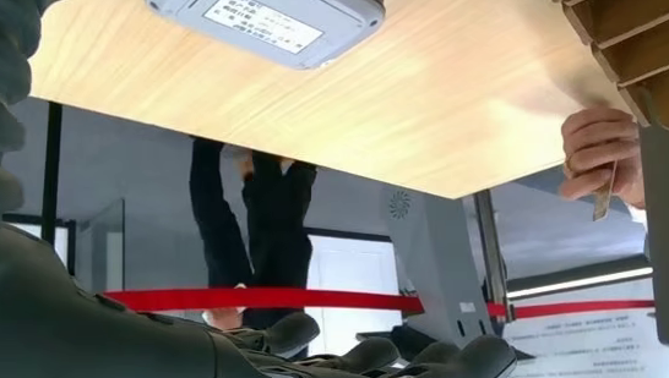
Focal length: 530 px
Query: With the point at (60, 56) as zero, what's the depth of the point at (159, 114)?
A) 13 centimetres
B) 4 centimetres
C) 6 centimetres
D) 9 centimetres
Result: D
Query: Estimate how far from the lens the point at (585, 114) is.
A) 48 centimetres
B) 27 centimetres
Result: A
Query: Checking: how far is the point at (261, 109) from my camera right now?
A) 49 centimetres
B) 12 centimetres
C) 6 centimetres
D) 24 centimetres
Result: A
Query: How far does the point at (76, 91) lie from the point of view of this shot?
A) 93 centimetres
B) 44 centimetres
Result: B
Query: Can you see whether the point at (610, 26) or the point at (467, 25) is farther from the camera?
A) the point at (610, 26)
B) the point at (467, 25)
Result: B
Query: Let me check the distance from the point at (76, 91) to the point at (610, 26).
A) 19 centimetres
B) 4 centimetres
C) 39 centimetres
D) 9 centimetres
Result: C
